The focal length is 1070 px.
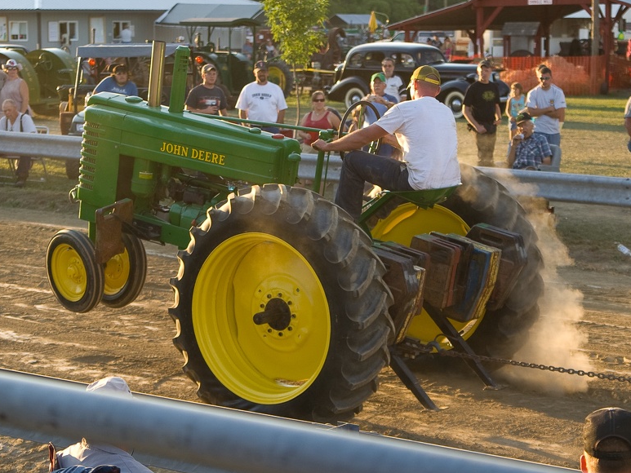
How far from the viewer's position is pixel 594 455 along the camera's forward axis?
10.0 feet

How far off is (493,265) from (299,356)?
4.19 ft

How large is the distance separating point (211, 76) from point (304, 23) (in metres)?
12.0

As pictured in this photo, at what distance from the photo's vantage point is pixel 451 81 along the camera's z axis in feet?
88.4

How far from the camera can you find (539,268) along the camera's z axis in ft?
22.2

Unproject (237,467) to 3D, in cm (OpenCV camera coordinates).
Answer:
(-10, 31, 143)

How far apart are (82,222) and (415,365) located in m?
6.16

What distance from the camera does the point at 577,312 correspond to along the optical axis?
769 cm

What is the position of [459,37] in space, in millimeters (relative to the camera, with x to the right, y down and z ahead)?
(9698, -13419, 71909)

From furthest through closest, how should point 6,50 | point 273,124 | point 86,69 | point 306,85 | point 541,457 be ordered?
point 306,85
point 6,50
point 86,69
point 273,124
point 541,457

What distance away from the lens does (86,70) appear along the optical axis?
2151 centimetres

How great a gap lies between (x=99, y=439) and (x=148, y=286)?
754cm

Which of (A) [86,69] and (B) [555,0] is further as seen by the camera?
(B) [555,0]

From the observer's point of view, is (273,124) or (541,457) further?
(273,124)

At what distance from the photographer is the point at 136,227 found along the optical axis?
24.6 ft

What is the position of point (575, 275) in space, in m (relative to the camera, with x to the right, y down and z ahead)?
(2.34, 0.35, 9.56)

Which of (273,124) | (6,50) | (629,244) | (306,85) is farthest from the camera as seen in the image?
(306,85)

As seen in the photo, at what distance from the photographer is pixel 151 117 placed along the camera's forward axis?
23.9 ft

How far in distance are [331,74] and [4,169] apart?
20.6 metres

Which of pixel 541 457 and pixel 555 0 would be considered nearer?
pixel 541 457

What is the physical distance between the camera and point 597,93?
117 ft

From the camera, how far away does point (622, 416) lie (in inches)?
120

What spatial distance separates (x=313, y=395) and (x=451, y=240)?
52.3 inches
